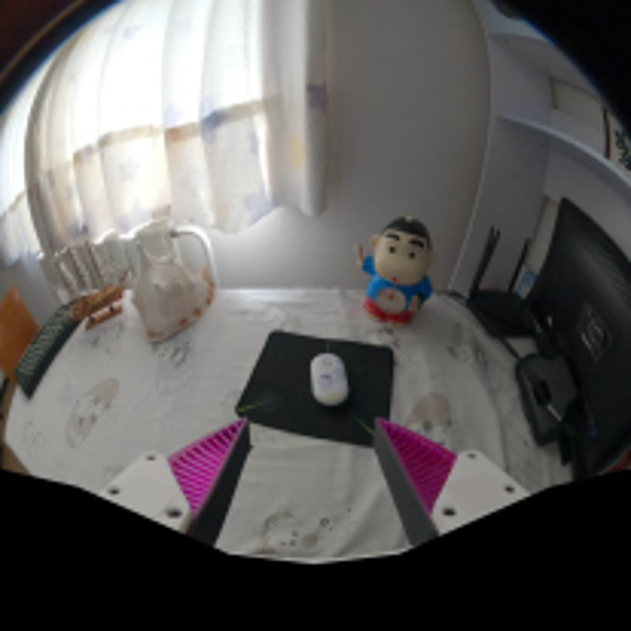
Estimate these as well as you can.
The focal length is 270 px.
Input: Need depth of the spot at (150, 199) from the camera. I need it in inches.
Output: roughly 26.4 inches
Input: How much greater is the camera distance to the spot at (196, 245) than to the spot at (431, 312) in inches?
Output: roughly 8.6 inches
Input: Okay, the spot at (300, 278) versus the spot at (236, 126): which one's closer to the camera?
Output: the spot at (236, 126)
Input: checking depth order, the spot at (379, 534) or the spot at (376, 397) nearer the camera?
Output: the spot at (379, 534)
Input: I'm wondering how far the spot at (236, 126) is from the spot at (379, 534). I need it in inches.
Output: roughly 32.0 inches
